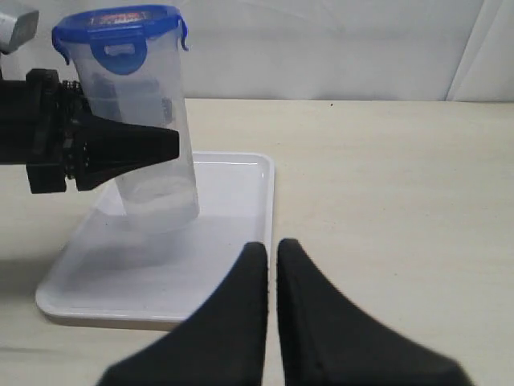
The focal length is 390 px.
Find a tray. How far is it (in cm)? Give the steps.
Pixel: (115, 273)
Edges: (74, 233), (271, 239)
Apparent size = √((271 - 74)² + (239 - 233)²) = 197 px
Real size ≈ 19.7 cm
Depth = focal length · real size / apparent size = 390 · 19.7 / 197 = 39.0 cm
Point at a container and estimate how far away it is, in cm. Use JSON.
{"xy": [124, 48], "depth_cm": 24.3}
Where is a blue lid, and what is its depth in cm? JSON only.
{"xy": [122, 27], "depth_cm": 23.7}
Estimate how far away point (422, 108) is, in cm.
67.4
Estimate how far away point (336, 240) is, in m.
0.402
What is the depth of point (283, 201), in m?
0.456
